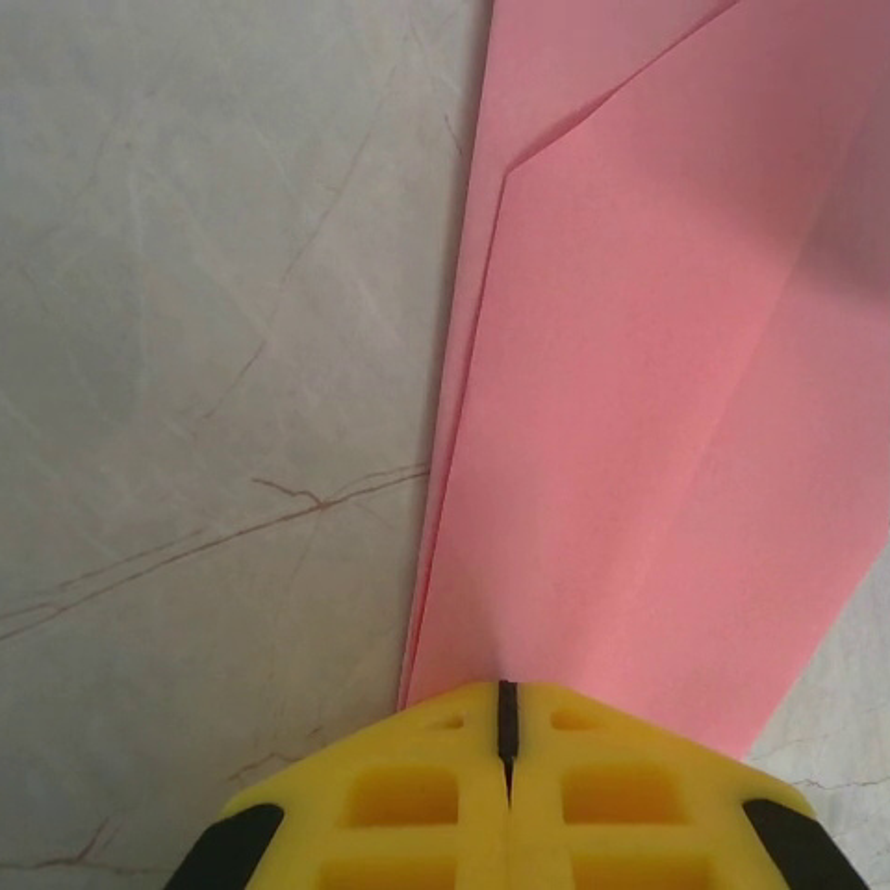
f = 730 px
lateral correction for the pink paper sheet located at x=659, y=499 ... right
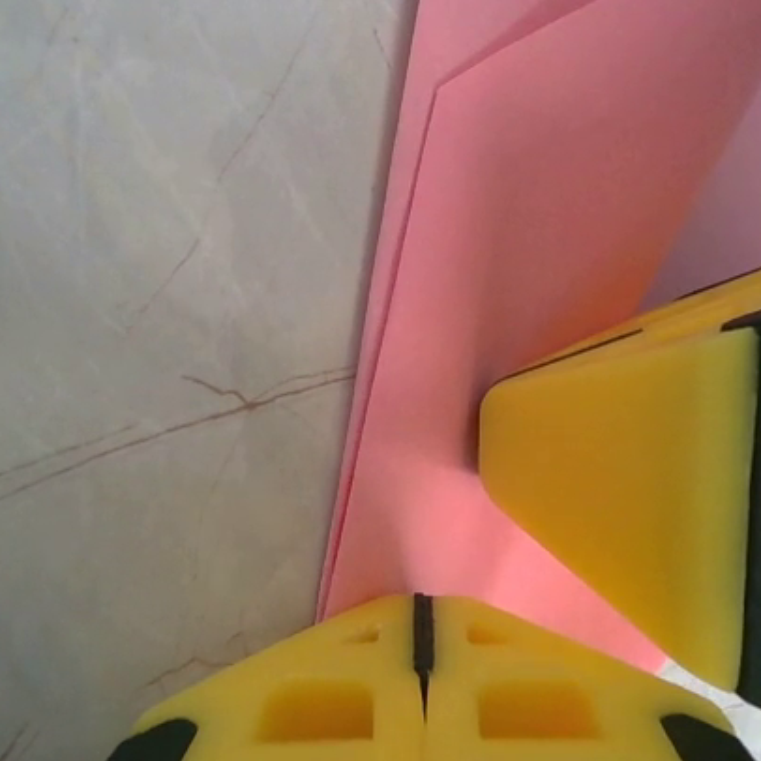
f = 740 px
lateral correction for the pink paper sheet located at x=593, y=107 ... right
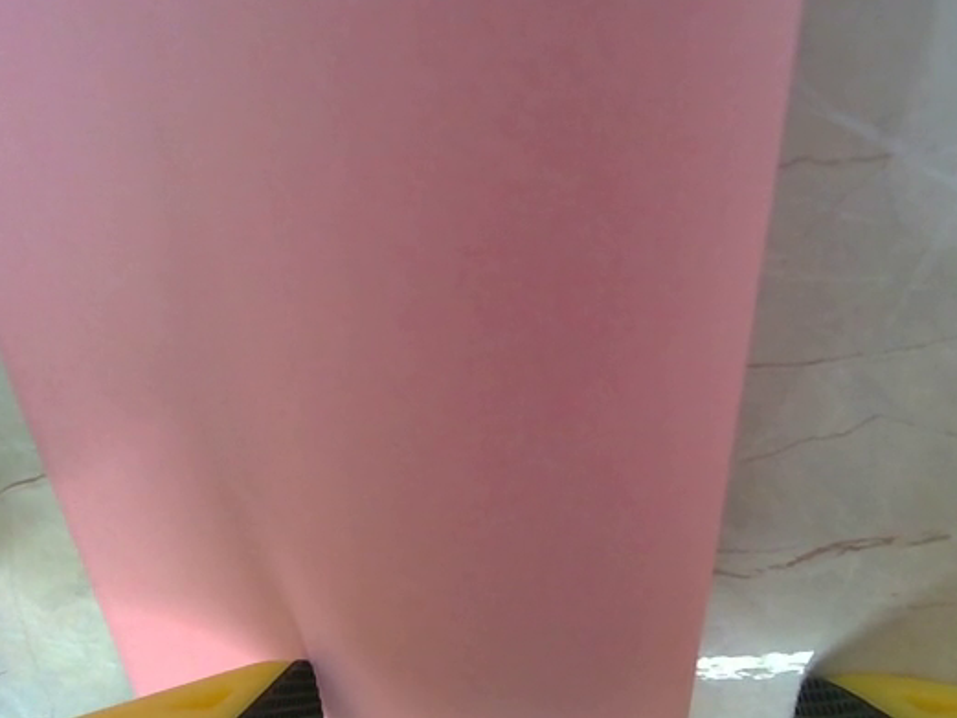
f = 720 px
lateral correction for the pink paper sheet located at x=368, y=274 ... left
